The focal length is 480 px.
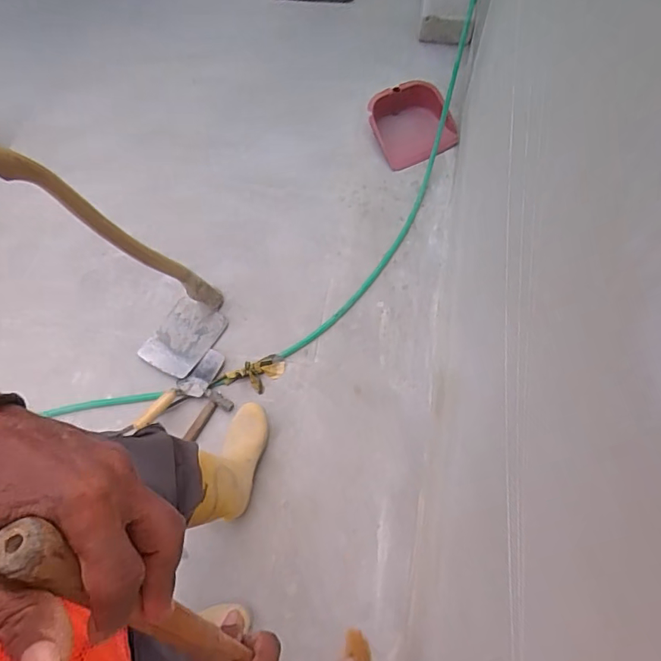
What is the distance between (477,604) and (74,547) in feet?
3.361

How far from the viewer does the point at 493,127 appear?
1.521 metres

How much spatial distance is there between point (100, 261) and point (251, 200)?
50.9cm

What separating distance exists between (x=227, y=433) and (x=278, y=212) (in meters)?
0.740

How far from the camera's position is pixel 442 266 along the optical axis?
140.1 centimetres

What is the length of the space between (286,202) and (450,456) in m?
0.930

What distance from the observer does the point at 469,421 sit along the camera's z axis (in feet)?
3.856

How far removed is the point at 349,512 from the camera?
1.156 m

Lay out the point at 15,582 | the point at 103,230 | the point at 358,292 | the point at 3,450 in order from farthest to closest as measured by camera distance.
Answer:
the point at 358,292 → the point at 103,230 → the point at 3,450 → the point at 15,582

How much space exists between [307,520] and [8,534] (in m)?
1.019

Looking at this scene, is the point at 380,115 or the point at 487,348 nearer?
the point at 487,348

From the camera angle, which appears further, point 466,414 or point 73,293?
point 73,293

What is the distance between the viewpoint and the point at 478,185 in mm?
1480

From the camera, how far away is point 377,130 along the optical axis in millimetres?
1592

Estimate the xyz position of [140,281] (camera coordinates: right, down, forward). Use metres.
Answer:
(-0.556, -0.144, 1.393)

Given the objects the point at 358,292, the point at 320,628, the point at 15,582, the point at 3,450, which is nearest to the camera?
the point at 15,582

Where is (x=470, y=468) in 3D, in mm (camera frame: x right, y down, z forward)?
(333, 329, 1133)

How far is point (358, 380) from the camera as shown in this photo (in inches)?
50.58

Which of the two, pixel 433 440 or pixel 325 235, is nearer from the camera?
pixel 433 440

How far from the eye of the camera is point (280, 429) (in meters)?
1.233

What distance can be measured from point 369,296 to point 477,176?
524 mm

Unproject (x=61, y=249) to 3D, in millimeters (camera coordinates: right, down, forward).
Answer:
(-823, -248, 1455)

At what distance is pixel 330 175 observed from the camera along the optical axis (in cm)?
152.9
